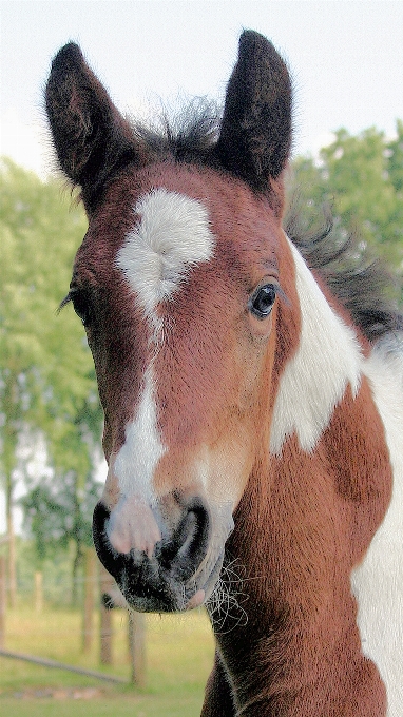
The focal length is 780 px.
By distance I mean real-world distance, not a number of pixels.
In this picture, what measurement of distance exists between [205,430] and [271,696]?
979mm

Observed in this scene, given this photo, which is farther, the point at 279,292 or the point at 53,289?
the point at 53,289

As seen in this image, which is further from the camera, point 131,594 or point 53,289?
point 53,289

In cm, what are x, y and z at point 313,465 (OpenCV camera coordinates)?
(39, 37, 266)

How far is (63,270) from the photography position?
20812 mm

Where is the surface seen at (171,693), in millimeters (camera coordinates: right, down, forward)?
(-533, 5942, 13750)

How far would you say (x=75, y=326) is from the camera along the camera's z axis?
2045cm

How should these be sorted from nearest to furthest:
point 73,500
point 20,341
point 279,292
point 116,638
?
point 279,292, point 116,638, point 20,341, point 73,500

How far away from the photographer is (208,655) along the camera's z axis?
54.7 ft

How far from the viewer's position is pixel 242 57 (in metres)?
2.56

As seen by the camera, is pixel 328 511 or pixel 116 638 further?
pixel 116 638

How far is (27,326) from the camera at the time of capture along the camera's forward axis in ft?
65.5

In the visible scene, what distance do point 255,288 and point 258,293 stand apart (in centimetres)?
3

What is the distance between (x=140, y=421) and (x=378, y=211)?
20566mm

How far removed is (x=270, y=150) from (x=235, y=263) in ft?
1.71

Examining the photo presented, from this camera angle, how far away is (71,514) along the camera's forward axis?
24328mm

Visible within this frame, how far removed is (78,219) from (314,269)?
19.0 meters

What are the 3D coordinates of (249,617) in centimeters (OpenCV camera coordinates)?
(16, 86, 256)

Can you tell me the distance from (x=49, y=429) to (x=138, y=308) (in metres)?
19.3

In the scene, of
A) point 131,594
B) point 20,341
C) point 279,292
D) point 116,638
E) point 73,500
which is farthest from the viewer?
point 73,500

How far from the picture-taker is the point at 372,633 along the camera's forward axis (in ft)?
8.59

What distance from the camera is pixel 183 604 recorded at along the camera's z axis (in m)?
2.01

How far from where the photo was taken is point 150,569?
192 cm
